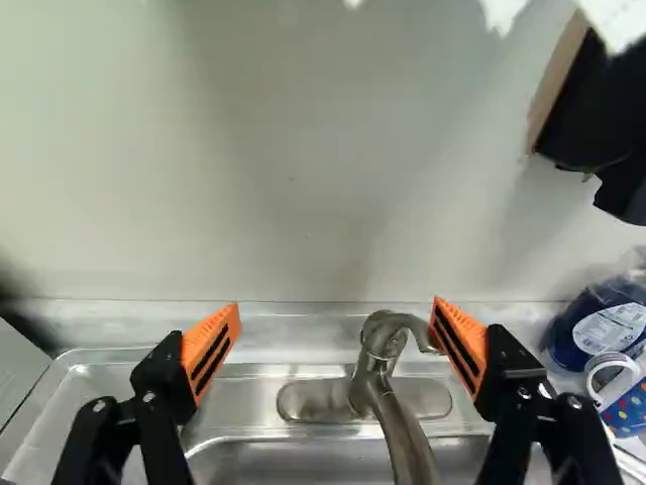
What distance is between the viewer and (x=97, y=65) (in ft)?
0.627

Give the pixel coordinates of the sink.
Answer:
[323, 461]

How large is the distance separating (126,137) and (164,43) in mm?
95

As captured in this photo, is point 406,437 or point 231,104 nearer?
point 406,437

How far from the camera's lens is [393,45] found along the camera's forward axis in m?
0.191

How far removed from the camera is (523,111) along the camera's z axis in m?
0.223

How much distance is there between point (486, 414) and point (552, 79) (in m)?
0.277

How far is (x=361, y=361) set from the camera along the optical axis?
28.3 cm

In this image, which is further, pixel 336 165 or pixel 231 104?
pixel 336 165

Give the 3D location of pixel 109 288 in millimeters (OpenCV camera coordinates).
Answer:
(-332, 54, 355)

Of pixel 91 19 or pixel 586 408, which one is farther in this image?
pixel 91 19

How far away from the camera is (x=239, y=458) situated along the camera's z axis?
1.072ft

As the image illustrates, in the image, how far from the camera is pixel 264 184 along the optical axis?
262mm

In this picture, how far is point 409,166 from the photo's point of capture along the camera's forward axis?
0.254 m

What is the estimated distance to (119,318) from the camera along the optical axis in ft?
1.190

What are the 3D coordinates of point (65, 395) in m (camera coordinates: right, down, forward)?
(-0.403, 0.216, 0.349)

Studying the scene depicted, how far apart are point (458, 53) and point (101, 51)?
29.0 cm

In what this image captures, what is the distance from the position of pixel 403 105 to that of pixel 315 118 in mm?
81
